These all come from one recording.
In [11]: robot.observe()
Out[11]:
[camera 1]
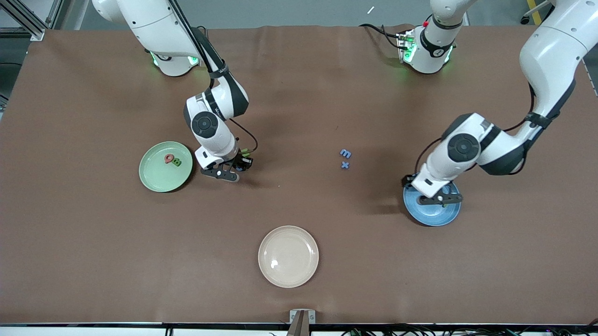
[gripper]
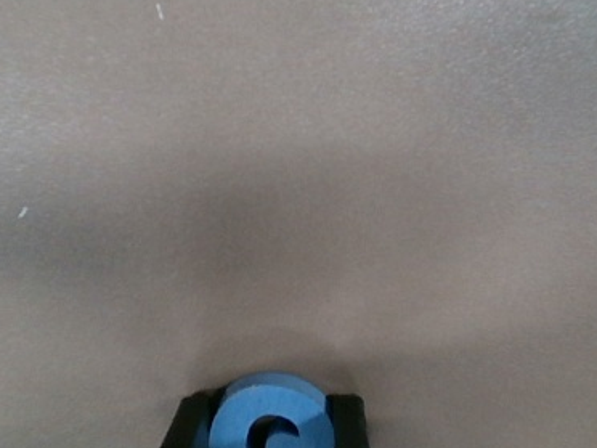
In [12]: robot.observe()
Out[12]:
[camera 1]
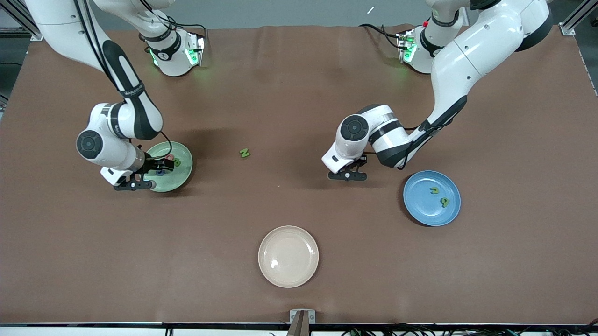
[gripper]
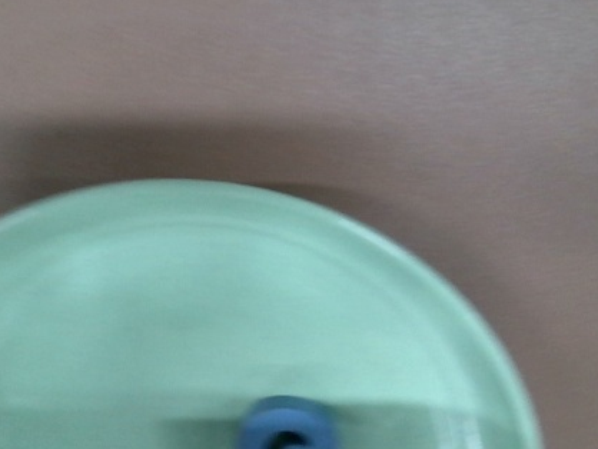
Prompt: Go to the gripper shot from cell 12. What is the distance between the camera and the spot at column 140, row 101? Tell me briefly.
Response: About 15.3 cm.

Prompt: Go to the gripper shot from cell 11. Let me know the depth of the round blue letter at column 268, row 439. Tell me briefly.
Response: About 15.1 cm.

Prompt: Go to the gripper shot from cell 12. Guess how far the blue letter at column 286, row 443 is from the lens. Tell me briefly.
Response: Depth: 16.4 cm.

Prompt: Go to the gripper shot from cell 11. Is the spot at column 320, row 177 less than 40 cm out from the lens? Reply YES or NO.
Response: YES

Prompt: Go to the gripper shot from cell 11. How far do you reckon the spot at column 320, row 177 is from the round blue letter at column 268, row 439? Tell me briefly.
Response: 6.4 cm or so.

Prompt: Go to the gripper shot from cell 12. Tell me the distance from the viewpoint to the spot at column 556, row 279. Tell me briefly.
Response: 16.4 cm from the camera.

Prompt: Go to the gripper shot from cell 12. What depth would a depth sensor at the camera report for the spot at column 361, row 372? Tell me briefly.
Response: The camera is 16.5 cm from the spot at column 361, row 372.

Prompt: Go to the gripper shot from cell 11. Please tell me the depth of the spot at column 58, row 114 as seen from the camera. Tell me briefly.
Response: I'd estimate 14.9 cm.

